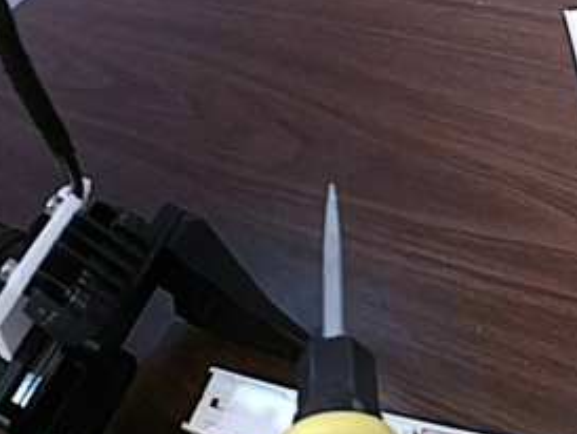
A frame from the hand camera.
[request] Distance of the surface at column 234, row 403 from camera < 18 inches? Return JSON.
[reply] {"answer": true}
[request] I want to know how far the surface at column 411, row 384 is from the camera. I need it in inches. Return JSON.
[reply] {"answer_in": 11.0}
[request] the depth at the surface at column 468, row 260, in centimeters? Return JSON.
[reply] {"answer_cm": 30.7}
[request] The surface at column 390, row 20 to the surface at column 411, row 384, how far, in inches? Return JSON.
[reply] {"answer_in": 9.7}
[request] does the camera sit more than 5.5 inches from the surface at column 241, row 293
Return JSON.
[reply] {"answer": true}
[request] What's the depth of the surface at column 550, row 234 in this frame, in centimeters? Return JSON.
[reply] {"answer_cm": 29.8}
